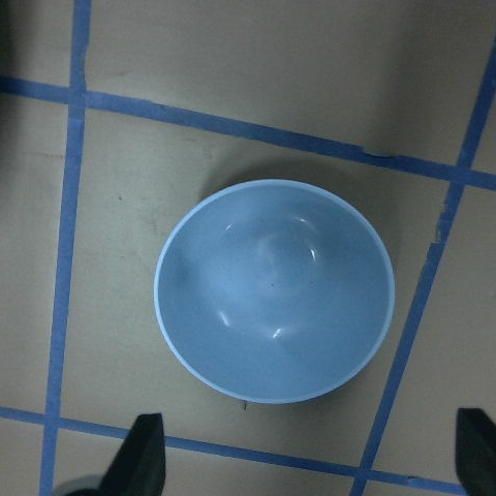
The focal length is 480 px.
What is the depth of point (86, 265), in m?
0.322
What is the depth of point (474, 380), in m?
0.351
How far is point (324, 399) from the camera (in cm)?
35.7
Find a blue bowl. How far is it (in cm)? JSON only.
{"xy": [274, 284], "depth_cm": 32.1}
